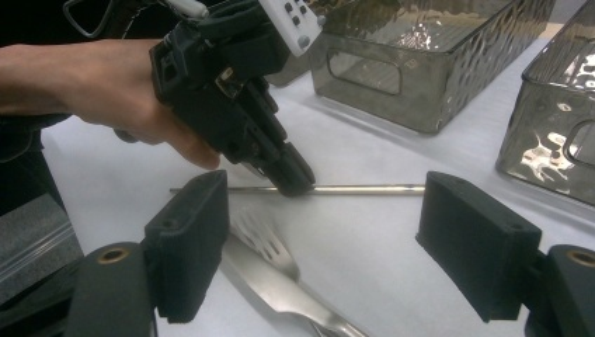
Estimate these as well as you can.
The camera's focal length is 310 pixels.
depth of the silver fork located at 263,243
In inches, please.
9 in
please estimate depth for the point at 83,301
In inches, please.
2 in
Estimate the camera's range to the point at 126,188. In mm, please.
294 mm
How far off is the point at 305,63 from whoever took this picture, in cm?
39 cm
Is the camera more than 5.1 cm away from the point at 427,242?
Yes
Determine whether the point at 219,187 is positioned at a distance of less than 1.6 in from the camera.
No
